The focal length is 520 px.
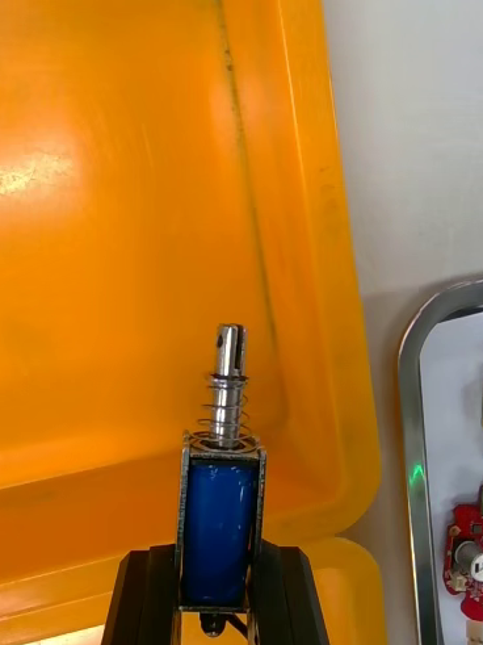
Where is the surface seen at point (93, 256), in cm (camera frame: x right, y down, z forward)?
(-6.8, -3.0, 23.4)

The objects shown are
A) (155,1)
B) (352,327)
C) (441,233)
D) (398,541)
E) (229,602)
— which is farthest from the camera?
(398,541)

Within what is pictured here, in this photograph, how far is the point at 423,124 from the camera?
250mm

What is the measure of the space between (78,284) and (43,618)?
0.138 meters

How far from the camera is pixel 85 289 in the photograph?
0.775 feet

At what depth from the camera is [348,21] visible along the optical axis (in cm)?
23.4

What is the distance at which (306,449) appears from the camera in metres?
0.238

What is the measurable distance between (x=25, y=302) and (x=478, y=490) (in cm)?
26.4

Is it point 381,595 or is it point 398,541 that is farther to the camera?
point 398,541

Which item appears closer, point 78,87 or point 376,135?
point 78,87

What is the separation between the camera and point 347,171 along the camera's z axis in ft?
0.816

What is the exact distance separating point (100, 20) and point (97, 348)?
144 mm

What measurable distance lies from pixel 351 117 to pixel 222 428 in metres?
0.191

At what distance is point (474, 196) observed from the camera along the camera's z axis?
0.262 metres

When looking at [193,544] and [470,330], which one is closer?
[193,544]

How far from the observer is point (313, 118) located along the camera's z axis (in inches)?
6.82

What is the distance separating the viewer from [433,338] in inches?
10.66

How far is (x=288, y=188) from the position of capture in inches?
7.54

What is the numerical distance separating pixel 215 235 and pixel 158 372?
2.82 inches

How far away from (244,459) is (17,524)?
0.564ft

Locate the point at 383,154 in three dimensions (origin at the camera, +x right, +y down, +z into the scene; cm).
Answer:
(6.8, -8.1, 25.0)

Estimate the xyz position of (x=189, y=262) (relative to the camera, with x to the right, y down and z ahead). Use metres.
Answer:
(-0.025, -0.028, 0.242)

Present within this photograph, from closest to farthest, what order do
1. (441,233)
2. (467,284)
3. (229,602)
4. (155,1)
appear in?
(229,602) < (155,1) < (467,284) < (441,233)
